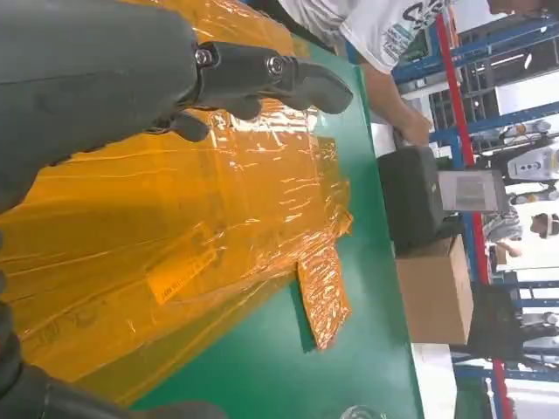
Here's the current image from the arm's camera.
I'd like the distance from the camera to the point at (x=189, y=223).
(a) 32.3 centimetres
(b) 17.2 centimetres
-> (a)
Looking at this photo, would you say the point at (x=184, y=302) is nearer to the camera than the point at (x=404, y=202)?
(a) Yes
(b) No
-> (a)
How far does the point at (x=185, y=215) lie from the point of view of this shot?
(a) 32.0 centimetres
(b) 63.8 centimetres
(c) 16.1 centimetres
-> (a)
